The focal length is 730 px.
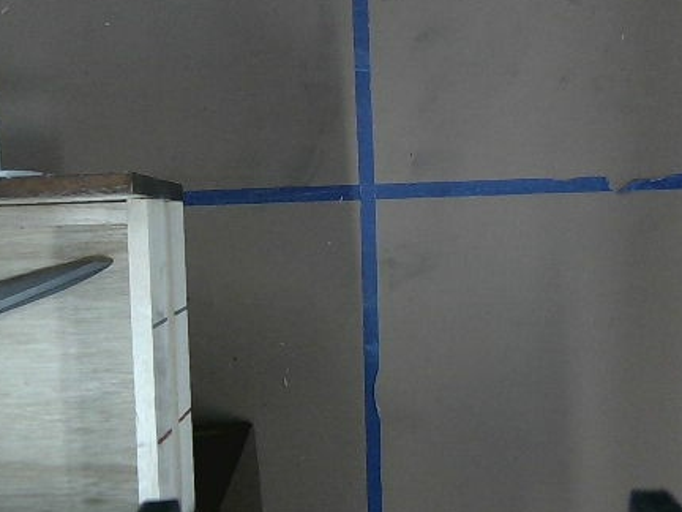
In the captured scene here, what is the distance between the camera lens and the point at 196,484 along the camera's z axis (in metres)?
0.417

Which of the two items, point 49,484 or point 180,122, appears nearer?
point 49,484

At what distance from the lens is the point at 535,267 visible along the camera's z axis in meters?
0.475

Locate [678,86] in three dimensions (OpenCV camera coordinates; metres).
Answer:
(0.210, -0.106, 0.453)

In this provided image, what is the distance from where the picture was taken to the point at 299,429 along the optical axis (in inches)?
19.61

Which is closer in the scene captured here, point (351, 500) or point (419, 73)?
point (419, 73)

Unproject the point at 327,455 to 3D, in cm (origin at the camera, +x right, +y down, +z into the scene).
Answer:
(-0.9, 13.6, 50.1)

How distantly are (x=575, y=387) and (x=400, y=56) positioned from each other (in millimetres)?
245

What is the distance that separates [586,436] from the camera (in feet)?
1.614

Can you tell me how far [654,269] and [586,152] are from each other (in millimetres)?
88

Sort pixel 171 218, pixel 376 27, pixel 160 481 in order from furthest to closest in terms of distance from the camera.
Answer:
1. pixel 376 27
2. pixel 171 218
3. pixel 160 481

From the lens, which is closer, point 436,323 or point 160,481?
point 160,481

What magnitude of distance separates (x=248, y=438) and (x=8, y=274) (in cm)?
18.9

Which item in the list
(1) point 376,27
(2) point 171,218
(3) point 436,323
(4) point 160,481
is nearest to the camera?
(4) point 160,481

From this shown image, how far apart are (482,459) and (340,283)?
0.154m

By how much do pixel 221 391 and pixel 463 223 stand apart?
0.642 ft

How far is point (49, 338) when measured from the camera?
37.0 centimetres

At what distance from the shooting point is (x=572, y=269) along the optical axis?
1.555ft

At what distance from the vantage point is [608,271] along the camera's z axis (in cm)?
47.3

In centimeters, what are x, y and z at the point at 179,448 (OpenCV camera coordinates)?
(-7.8, 9.3, 35.6)

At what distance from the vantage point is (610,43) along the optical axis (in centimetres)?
45.0

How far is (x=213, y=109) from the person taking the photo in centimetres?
46.5

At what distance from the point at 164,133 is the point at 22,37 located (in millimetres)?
107
